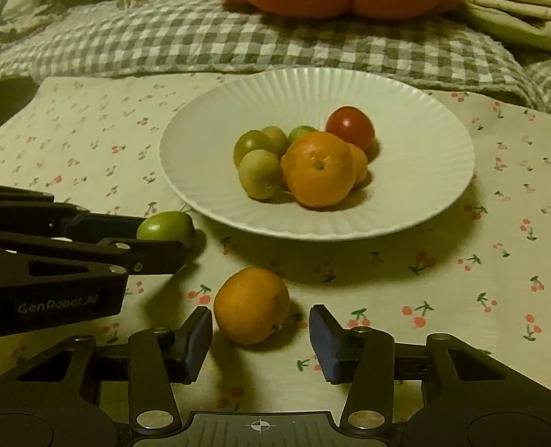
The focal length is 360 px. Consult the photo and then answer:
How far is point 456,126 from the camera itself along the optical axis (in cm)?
22.6

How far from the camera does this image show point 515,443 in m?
0.043

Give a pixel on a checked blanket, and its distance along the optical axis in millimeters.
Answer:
(189, 40), 402 millimeters

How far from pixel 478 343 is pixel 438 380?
0.111 m

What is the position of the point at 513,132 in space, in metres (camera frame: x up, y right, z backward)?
(0.088, 0.229, -0.283)

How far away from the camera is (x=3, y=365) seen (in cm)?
15.3

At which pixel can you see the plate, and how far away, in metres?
[430, 184], 0.197 metres

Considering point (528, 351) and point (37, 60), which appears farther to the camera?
point (37, 60)

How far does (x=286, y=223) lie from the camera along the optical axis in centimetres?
17.8

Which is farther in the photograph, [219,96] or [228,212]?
[219,96]

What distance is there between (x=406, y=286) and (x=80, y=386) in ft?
0.537

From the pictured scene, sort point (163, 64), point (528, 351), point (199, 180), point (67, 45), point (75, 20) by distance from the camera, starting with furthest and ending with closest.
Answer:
point (75, 20) > point (67, 45) > point (163, 64) > point (199, 180) > point (528, 351)

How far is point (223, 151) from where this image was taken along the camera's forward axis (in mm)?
252

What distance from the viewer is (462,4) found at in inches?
16.77

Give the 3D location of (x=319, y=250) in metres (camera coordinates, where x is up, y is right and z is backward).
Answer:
(-0.016, 0.025, -0.205)

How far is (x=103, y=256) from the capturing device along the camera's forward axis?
139mm

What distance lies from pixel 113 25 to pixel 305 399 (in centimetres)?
55.1

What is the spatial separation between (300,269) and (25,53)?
2.262 ft

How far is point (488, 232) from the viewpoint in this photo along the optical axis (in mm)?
206
